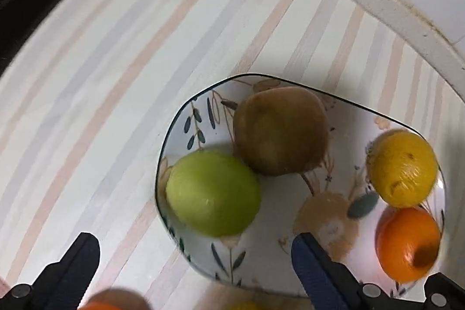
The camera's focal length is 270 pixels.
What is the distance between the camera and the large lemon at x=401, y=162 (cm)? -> 15.4
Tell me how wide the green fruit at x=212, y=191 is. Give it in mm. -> 58
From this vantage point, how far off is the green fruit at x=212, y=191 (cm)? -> 15.0
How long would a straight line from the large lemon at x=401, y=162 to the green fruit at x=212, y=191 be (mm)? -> 143
